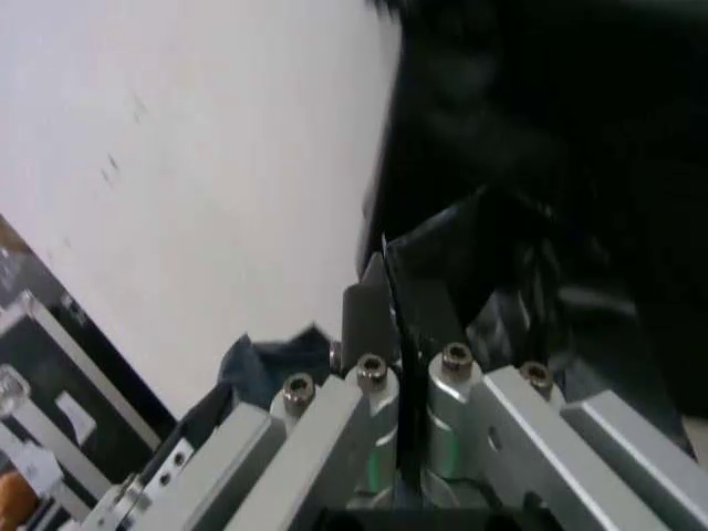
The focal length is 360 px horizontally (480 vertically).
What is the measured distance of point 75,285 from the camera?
677 millimetres

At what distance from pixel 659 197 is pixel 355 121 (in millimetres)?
234

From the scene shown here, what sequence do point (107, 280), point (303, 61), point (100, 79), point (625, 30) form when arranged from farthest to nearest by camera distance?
point (107, 280), point (100, 79), point (303, 61), point (625, 30)

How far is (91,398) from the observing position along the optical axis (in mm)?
1017

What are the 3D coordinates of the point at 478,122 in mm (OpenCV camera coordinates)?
(93, -78, 259)

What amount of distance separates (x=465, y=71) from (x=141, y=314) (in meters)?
0.610

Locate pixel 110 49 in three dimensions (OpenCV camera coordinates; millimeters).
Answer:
(-271, -185, 404)

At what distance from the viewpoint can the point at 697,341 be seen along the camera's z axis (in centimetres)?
25.5

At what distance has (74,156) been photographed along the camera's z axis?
0.507 metres

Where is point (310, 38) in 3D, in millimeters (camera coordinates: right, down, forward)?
(-35, -153, 320)

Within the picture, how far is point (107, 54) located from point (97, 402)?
35.51 inches

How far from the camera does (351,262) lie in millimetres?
411

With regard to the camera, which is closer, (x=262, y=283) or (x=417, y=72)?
(x=417, y=72)

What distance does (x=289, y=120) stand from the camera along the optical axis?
36.2cm

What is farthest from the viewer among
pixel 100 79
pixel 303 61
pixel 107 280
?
pixel 107 280

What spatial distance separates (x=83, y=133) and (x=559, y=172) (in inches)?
22.05

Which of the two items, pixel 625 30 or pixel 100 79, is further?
pixel 100 79

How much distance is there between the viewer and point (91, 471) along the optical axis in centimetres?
98.2

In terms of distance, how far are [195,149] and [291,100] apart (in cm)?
14.5

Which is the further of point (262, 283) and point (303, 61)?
point (262, 283)

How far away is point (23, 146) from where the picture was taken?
540 millimetres

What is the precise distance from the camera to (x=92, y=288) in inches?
25.83

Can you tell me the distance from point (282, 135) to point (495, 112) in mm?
210
